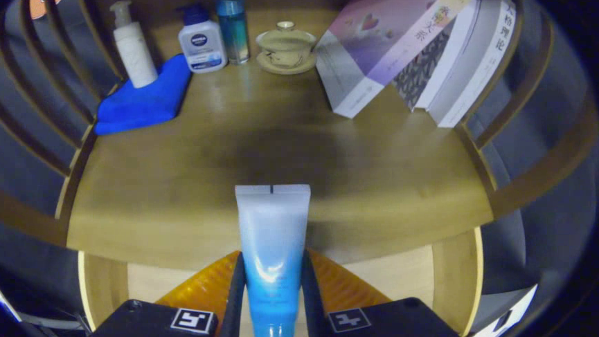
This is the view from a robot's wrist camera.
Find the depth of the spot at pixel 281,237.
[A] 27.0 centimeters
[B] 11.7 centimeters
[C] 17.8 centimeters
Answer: B
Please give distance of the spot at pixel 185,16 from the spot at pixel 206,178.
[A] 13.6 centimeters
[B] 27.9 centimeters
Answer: B
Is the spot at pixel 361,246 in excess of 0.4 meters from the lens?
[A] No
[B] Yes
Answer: A
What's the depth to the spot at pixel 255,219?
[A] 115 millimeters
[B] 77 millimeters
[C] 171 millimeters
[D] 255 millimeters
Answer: A
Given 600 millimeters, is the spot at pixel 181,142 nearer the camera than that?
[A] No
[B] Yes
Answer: B
